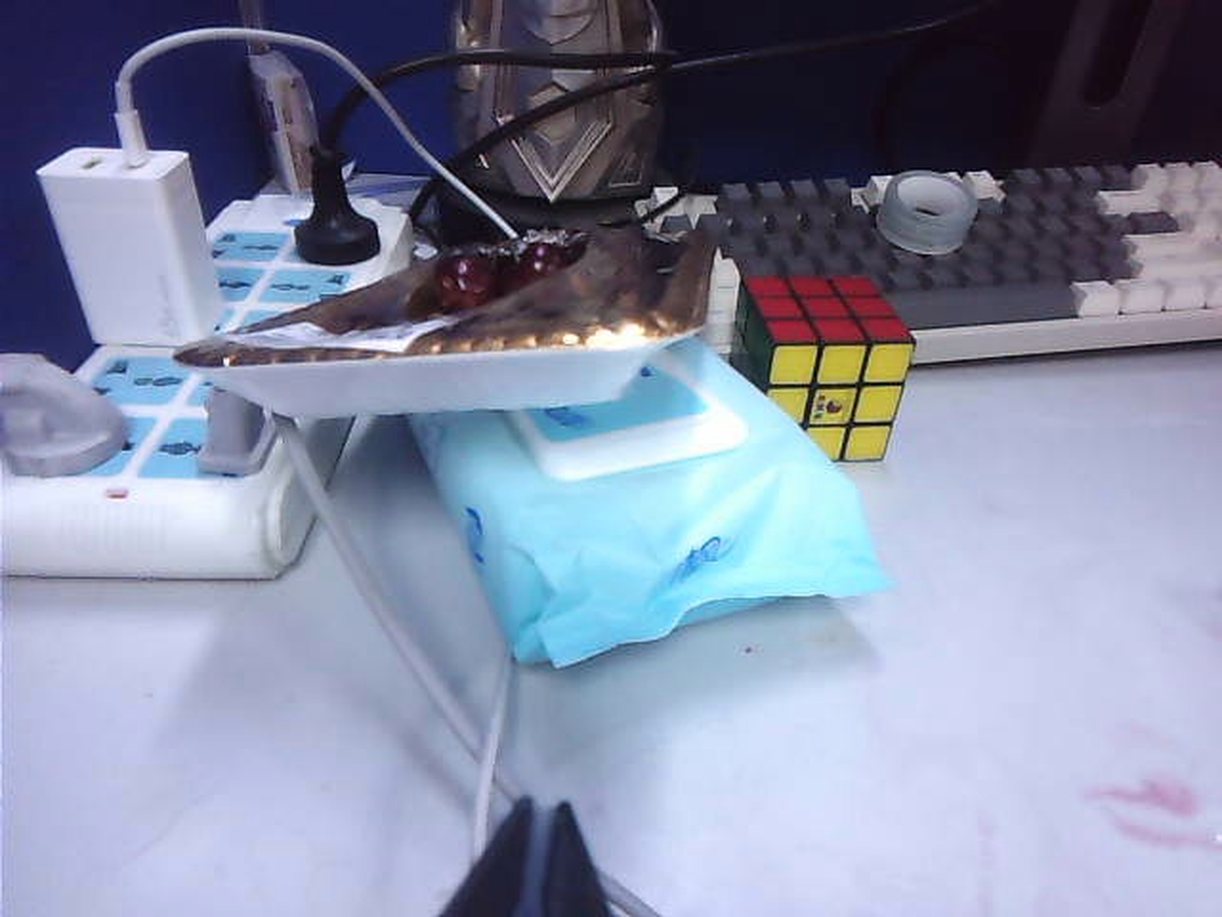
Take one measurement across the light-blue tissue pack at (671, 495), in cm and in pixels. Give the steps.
Real size ≈ 11.5 cm
Edge pixels: (470, 550), (822, 454)
Apparent size = √((822 - 470)² + (550 - 454)²) = 365 px
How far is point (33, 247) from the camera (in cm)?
35.4
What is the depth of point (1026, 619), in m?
0.29
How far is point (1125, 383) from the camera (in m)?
0.41
